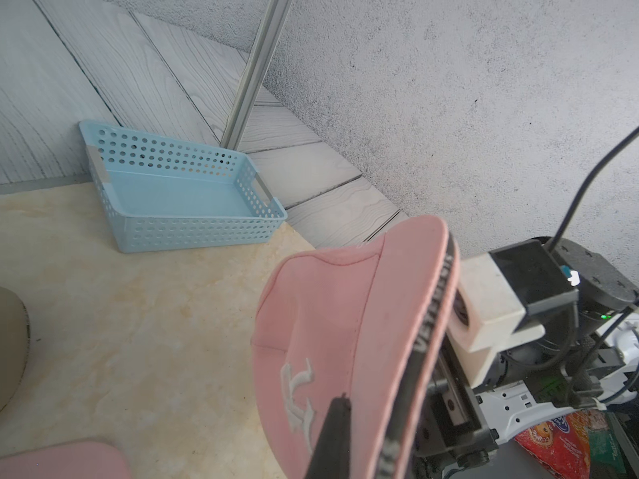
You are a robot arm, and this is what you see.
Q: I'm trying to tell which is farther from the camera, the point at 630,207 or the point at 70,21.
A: point at 630,207
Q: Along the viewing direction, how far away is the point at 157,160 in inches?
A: 21.5
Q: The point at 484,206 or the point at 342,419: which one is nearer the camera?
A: point at 342,419
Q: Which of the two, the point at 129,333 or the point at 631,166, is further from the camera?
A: point at 631,166
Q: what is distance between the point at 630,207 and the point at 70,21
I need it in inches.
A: 37.7
